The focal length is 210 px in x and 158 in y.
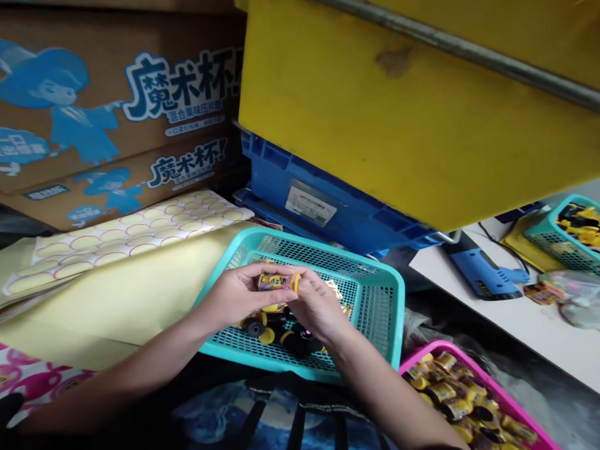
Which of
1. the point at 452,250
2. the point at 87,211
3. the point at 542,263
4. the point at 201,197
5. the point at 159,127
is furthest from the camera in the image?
the point at 542,263

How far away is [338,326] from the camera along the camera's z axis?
24.3cm

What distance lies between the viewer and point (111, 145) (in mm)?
279

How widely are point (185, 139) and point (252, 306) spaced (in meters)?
0.41

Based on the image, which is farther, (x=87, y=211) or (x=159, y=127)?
(x=87, y=211)

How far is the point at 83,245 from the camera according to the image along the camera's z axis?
0.34m

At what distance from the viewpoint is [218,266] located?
1.091 feet

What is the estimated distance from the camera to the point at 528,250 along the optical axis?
2.279 ft

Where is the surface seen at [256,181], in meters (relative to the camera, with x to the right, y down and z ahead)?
(-0.100, -0.130, 0.463)

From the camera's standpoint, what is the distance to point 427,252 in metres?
0.57

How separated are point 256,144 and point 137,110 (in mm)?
166

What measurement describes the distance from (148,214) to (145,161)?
157 mm

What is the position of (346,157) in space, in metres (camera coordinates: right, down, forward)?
(0.054, -0.106, 0.258)

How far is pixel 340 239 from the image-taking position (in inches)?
19.45

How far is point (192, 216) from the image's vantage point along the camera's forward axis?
0.44 meters

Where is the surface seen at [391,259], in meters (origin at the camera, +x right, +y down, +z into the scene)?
(0.330, 0.169, 0.788)

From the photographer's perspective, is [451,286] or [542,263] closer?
[451,286]

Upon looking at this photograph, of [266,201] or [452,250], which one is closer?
[266,201]

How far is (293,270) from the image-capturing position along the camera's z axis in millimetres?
243

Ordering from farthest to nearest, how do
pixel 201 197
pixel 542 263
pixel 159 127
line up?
pixel 542 263 → pixel 201 197 → pixel 159 127

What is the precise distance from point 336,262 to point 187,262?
29.9 centimetres

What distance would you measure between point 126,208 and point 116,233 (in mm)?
86

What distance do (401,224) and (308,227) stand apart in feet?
0.72
